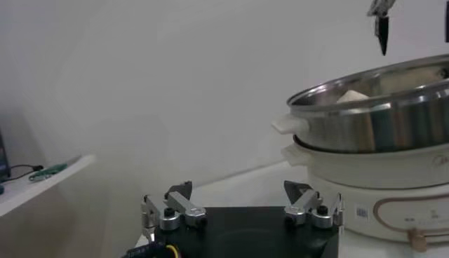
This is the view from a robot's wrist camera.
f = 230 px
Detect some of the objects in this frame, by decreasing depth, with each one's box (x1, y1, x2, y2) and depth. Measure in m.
black monitor: [0, 133, 11, 179], 0.619 m
white food piece: [336, 90, 368, 104], 0.455 m
white electric cooker: [273, 55, 449, 251], 0.293 m
stainless steel steamer pot: [273, 55, 449, 154], 0.269 m

